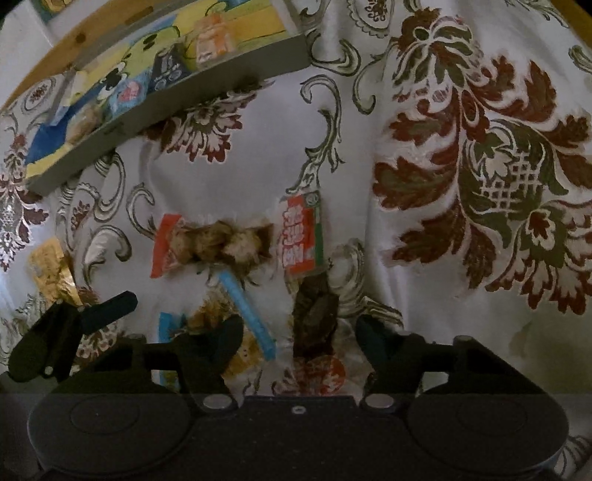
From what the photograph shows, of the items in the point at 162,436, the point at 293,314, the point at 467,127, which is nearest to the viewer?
the point at 162,436

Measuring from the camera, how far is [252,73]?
187mm

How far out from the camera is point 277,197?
0.683 ft

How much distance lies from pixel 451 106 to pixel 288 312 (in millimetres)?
154

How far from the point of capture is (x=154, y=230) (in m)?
0.222

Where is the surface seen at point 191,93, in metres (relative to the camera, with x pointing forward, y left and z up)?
(0.189, 0.089, 0.135)

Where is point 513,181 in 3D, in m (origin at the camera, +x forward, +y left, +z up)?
(0.110, -0.114, 0.039)

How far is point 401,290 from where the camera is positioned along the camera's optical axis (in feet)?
0.435

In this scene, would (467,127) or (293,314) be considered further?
(293,314)

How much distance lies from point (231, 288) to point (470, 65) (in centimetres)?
21.0

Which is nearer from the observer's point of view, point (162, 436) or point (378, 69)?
point (162, 436)

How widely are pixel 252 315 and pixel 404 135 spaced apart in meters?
0.141

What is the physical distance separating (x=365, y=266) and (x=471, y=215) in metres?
0.063

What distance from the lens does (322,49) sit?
183 mm

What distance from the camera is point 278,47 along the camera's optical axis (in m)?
0.168

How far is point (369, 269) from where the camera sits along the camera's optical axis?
138 mm

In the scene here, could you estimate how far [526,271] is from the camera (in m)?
0.107

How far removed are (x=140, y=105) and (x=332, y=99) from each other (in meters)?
0.160

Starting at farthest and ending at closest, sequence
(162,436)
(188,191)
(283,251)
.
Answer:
(188,191) → (283,251) → (162,436)

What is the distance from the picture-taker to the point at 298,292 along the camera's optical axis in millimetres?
167

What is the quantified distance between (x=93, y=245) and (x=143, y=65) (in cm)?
24.0

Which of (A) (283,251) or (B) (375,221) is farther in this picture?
(A) (283,251)

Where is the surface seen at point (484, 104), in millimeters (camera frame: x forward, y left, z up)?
(113, -105, 85)
